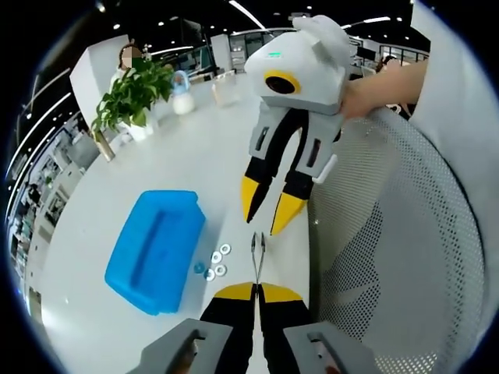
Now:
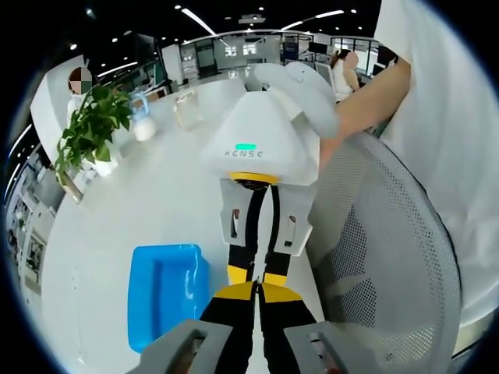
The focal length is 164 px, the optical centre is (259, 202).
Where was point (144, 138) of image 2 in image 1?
[182, 112]
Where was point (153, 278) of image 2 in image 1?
[152, 224]
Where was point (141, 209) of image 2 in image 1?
[163, 167]
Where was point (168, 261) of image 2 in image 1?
[171, 211]
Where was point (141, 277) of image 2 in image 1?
[140, 219]
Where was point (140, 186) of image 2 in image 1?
[168, 149]
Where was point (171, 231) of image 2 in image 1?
[184, 187]
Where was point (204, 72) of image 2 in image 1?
hidden
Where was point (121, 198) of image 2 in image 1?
[148, 158]
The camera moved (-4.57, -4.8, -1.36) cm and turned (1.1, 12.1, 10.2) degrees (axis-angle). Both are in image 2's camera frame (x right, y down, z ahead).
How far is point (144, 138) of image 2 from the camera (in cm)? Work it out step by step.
Match in image 1: (182, 112)
Lens distortion: too large to triangulate
Estimated depth ~ 51.7 cm
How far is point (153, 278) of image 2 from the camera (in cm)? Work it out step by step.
Match in image 1: (152, 224)
Lens distortion: too large to triangulate
Estimated depth ~ 21.2 cm
